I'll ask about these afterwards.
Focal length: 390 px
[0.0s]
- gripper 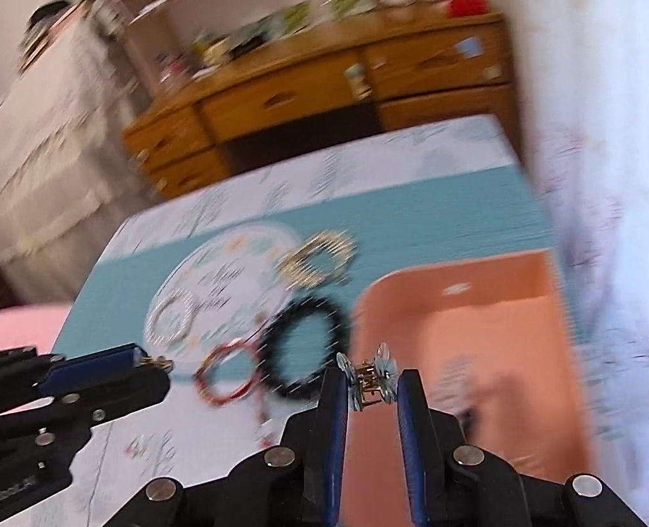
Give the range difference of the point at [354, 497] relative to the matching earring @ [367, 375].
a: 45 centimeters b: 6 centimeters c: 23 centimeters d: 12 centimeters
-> b
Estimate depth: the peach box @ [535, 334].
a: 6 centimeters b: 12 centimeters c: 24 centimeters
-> c
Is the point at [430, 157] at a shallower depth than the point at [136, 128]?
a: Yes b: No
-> a
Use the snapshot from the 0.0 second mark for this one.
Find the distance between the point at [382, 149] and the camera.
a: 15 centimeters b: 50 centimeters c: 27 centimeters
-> b
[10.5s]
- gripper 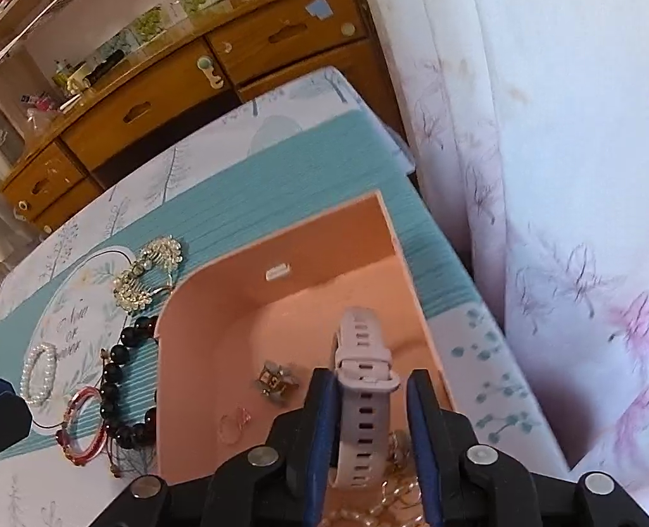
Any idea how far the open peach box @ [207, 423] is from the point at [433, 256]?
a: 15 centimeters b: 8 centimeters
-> a
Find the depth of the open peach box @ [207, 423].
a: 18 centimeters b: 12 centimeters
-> a
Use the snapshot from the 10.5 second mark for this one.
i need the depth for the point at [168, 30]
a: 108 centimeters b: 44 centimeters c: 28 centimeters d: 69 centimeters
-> a
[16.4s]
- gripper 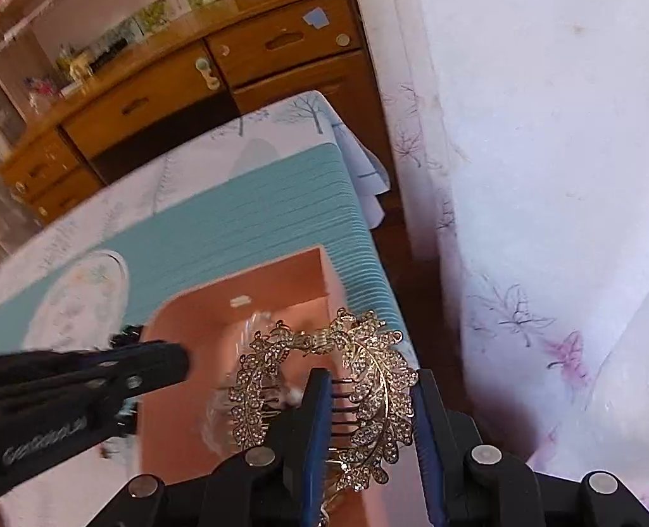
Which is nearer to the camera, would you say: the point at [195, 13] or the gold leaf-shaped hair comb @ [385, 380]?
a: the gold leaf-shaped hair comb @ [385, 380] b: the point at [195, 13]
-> a
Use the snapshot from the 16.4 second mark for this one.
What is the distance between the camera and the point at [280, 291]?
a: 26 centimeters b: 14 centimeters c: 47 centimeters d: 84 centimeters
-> a
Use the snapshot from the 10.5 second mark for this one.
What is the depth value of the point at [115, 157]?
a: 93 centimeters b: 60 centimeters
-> a
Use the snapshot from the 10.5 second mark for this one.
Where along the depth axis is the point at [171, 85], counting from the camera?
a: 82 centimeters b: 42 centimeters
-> a
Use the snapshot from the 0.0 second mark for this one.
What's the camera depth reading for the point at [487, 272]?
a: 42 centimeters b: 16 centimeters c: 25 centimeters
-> c
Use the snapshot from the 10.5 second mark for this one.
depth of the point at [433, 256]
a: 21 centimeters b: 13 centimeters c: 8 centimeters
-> a
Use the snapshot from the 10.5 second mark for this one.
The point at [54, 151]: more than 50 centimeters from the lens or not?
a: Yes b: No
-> a
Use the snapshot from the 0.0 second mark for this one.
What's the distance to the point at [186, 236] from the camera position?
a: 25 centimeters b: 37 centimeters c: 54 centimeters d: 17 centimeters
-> c
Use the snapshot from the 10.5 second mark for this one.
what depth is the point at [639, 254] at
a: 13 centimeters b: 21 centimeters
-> b
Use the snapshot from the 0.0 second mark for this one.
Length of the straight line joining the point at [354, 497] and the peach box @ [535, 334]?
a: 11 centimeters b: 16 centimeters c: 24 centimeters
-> b
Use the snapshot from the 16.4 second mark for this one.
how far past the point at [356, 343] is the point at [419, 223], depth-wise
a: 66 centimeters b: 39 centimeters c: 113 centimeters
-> a
